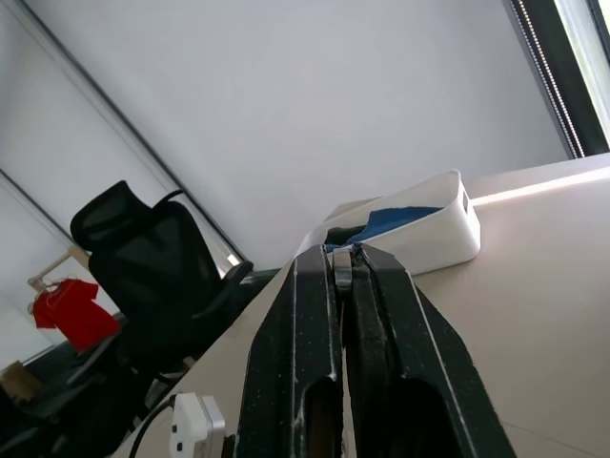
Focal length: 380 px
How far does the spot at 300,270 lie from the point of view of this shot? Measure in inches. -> About 3.0 in.
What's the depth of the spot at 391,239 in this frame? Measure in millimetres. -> About 465 mm.
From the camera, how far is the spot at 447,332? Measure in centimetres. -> About 6.4 cm.
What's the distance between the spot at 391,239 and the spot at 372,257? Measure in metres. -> About 0.394 m.
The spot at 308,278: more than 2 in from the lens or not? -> Yes.
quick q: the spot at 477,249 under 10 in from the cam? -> No.
